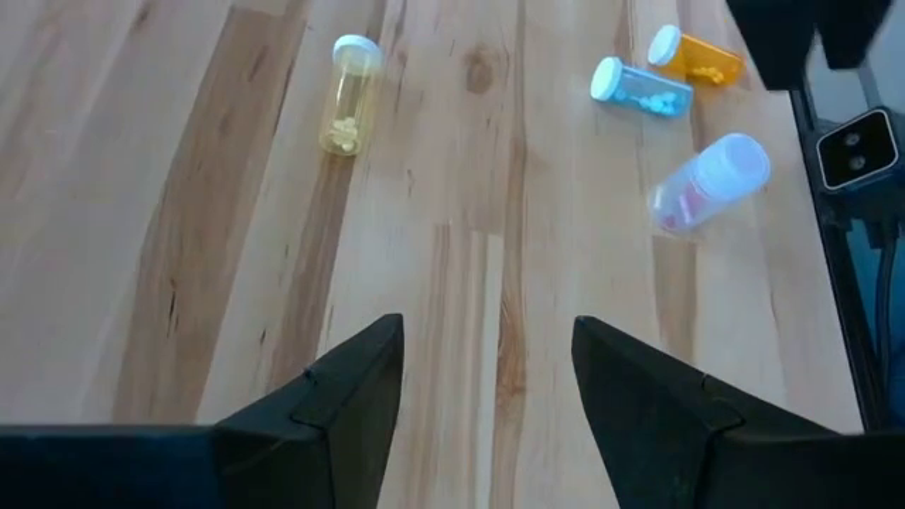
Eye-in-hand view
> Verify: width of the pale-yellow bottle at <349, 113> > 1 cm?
yes
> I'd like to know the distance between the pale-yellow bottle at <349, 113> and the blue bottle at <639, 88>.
About 18.6 cm.
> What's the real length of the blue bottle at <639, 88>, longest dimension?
Approximately 6.8 cm.
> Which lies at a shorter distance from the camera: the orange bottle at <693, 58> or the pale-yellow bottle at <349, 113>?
The pale-yellow bottle, it seems.
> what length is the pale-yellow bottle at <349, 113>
Somewhere around 6.6 cm.
